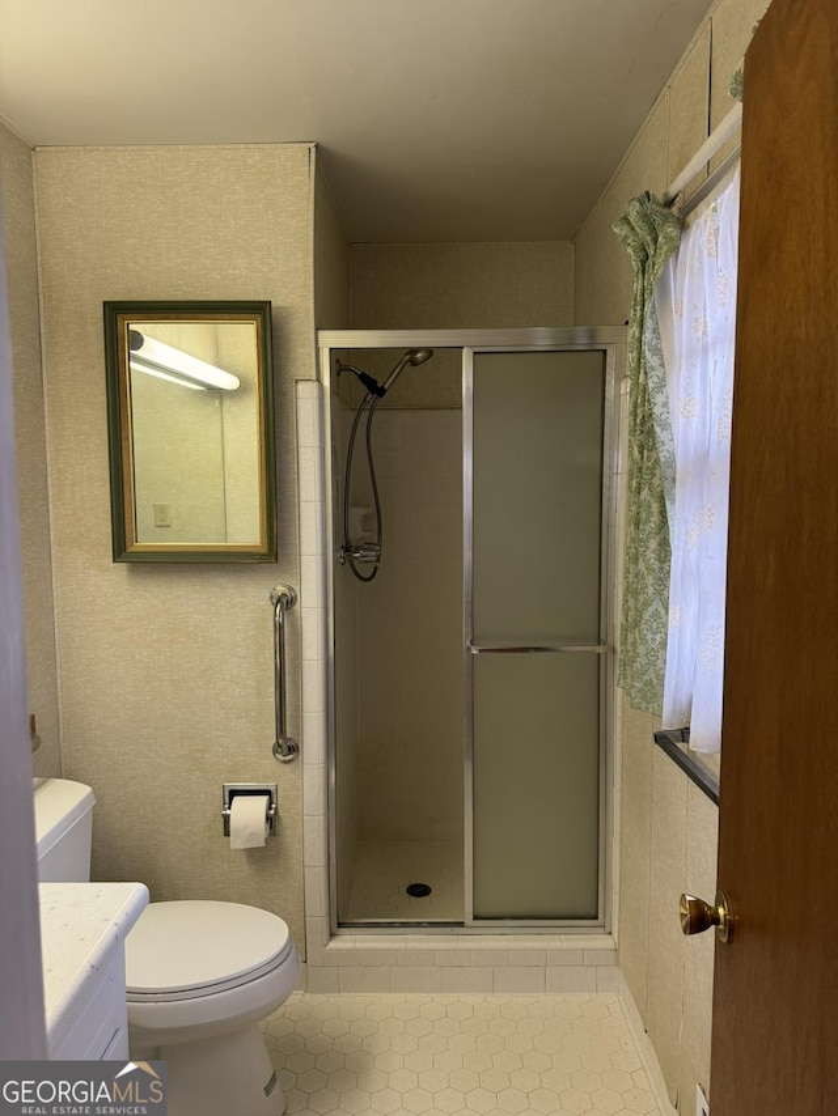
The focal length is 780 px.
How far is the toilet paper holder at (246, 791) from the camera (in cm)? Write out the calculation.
Edges: (221, 810), (277, 810)
Physical size ~ 16.9 cm
Size in the image = 277 - 221 = 56 px
Depth = focal length * physical size / size in the image = 780 * 16.9 / 56 = 235.4 cm
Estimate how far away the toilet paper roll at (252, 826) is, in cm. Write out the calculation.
Edges: (249, 795), (249, 849)
Physical size ~ 15.7 cm
Size in the image = 849 - 795 = 54 px
Depth = focal length * physical size / size in the image = 780 * 15.7 / 54 = 226.8 cm
